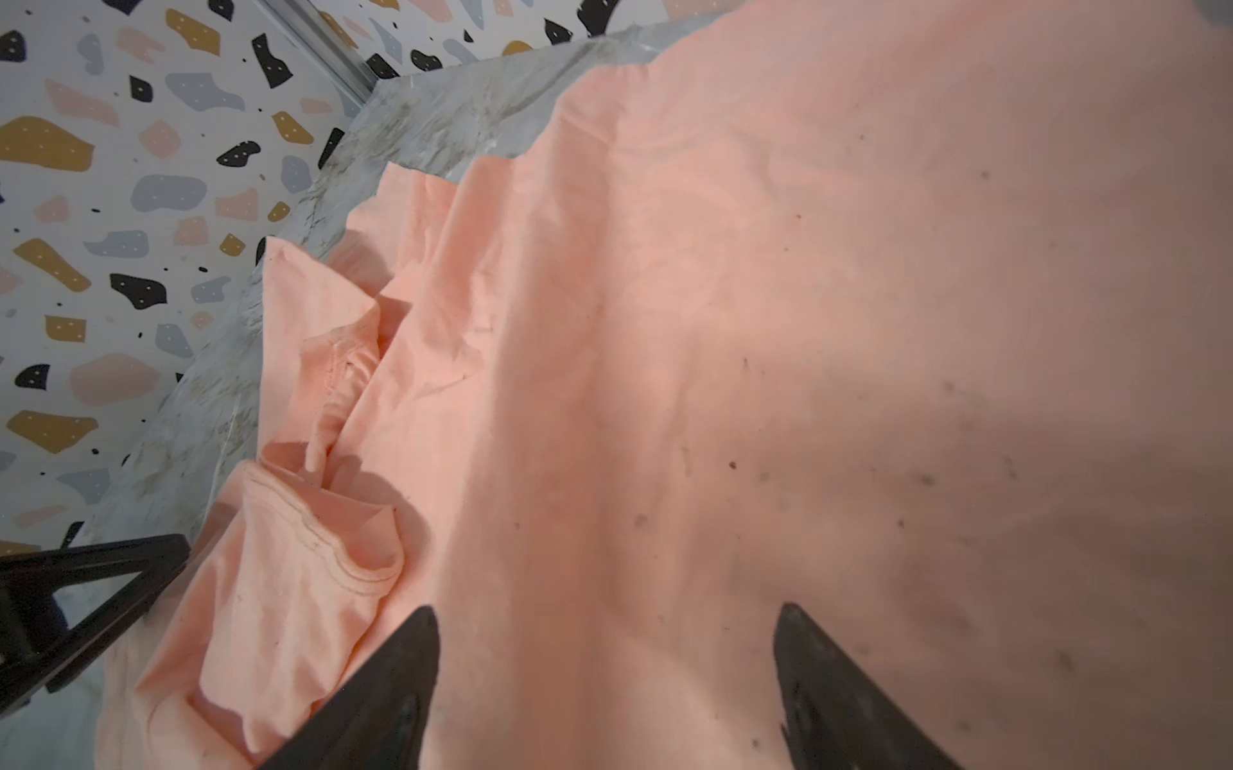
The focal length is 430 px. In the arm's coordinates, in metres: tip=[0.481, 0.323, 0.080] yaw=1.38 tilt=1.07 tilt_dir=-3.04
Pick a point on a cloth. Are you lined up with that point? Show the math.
Cloth: at (811, 341)
Where the gripper would land, going straight down: (681, 634)
Gap right in the picture ≈ 0.058 m
Gap up in the picture ≈ 0.081 m
Picture right, in the arm's axes = (cos(yaw), sin(yaw)) = (cos(1.38), sin(1.38)) = (0.190, 0.982)
Picture up, in the arm's axes = (-sin(yaw), cos(yaw)) = (-0.982, 0.190)
Move = gap right * picture right + gap up * picture up = 0.058 * (0.190, 0.982) + 0.081 * (-0.982, 0.190) = (-0.069, 0.072) m
Goal = tip + move = (0.481, 0.323) + (-0.069, 0.072) = (0.412, 0.395) m
Length of the move = sqrt((-0.069)^2 + 0.072^2) = 0.100 m
Lined up (within 0.02 m)? 0.100 >= 0.02, so no
